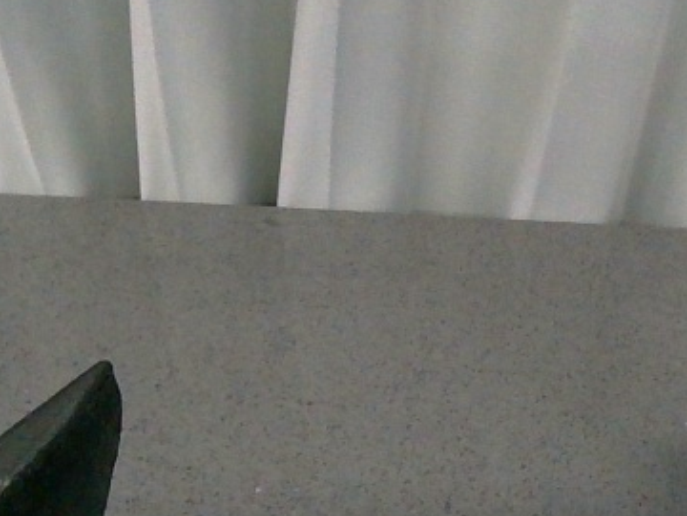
Q1. Estimate the extra distance from the camera to the spot at (575, 29) compared with the spot at (147, 427).
A1. 10.3 cm.

Q2. depth from camera for the spot at (304, 312)
A2. About 54.8 cm from the camera.

Q3. Need depth of the spot at (434, 253) from the camera.
A3. I'd estimate 61.6 cm.

Q4. What's the range from the camera to the spot at (189, 310)?
A4. It's roughly 54.6 cm from the lens.

